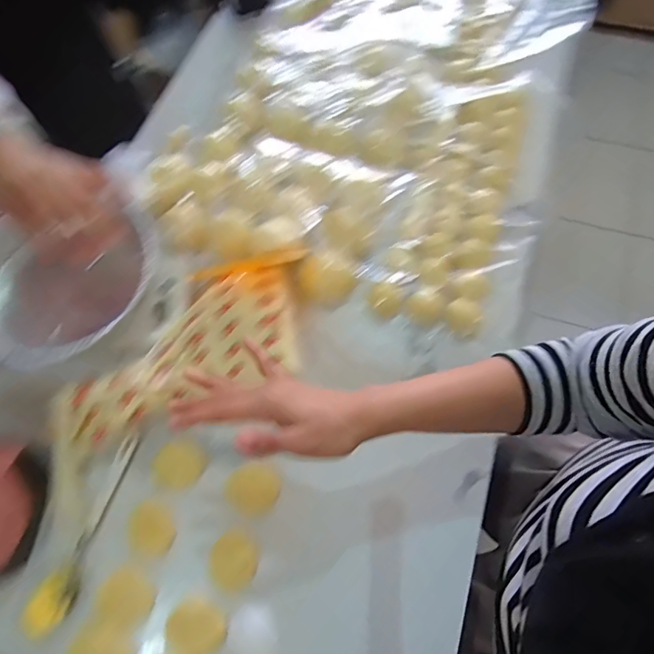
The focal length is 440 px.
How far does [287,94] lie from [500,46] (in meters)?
0.323

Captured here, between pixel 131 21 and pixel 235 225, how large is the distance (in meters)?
1.507

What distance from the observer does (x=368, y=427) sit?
33.1 cm

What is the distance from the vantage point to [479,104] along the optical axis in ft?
1.991

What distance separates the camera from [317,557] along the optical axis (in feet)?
1.523

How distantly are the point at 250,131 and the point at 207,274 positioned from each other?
0.238 metres

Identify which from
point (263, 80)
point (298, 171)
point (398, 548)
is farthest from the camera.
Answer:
point (263, 80)

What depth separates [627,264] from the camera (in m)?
1.522

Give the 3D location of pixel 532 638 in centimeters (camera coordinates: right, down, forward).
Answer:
(10.2, 15.4, 21.6)

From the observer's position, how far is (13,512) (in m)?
0.420

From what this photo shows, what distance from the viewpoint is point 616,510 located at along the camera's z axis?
8.83 inches

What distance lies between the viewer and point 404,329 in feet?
1.677

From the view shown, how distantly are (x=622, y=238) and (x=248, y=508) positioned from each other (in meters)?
1.585

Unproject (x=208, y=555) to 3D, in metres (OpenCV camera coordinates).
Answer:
(-0.121, 0.234, 0.447)

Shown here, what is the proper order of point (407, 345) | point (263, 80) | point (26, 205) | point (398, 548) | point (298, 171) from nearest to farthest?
point (26, 205) < point (398, 548) < point (407, 345) < point (298, 171) < point (263, 80)

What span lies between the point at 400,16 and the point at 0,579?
873 millimetres

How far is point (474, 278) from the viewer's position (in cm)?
52.0

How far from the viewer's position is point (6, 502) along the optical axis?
41.8 cm

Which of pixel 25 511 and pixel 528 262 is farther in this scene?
pixel 528 262

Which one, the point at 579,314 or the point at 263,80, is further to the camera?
the point at 579,314

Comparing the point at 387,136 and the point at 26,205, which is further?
the point at 387,136

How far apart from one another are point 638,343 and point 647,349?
0.62 inches

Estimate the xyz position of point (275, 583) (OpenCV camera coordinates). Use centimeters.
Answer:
(-5.3, 26.5, 45.1)
